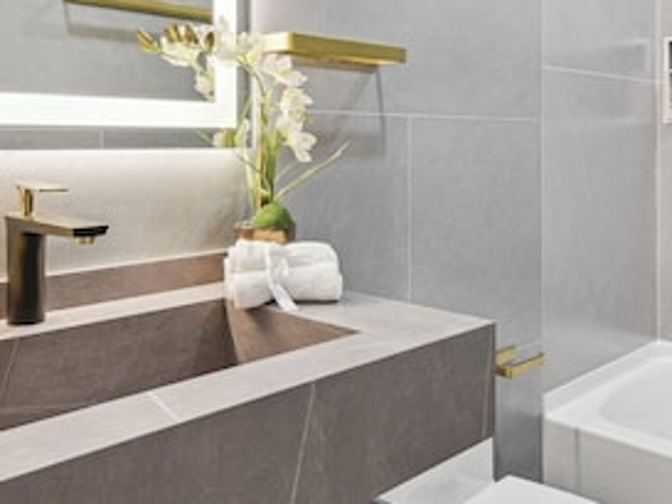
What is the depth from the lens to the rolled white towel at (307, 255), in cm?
117.8
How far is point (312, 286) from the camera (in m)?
1.152
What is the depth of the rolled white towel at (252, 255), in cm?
116.3
